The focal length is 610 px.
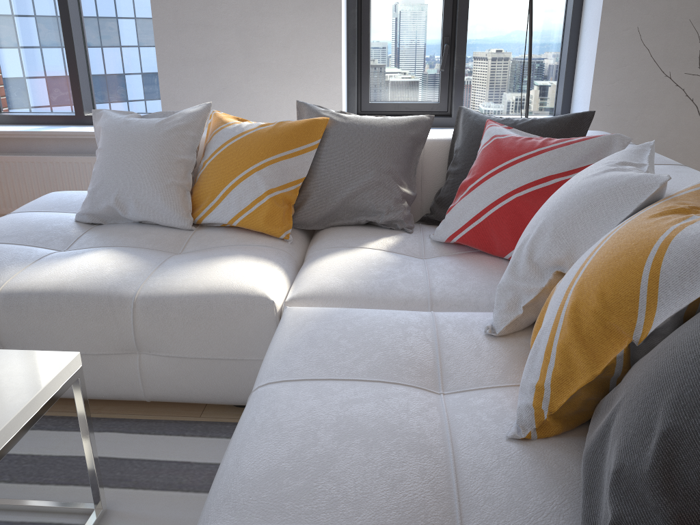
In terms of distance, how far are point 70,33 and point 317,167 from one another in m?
2.26

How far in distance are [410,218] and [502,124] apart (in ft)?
1.51

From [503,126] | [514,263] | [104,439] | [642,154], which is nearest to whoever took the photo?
[514,263]

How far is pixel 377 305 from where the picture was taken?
65.9 inches

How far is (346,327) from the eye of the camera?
145 cm

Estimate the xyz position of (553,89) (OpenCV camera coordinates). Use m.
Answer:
(1.21, -1.03, 3.60)

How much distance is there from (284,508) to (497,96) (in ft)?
10.5

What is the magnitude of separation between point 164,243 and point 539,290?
1339 millimetres

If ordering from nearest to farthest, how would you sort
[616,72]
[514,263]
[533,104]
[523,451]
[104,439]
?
[523,451], [514,263], [104,439], [616,72], [533,104]

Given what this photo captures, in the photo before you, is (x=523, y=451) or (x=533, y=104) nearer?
(x=523, y=451)

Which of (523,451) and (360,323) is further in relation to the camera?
(360,323)

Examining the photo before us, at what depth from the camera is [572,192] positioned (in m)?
1.38

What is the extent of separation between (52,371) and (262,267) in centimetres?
74

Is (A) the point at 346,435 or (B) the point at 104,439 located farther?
(B) the point at 104,439

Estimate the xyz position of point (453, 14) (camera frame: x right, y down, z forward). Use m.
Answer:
(0.60, -1.42, 3.48)

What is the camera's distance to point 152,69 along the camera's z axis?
3.73 metres

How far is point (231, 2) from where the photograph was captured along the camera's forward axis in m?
3.13

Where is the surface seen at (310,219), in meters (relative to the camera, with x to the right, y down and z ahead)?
(-0.15, -0.16, 2.25)

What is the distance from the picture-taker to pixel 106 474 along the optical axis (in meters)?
1.60

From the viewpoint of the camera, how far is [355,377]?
1268mm

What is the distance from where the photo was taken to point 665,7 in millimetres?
2996

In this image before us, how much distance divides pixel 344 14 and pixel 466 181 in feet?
5.53

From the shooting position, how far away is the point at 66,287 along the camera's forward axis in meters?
1.76
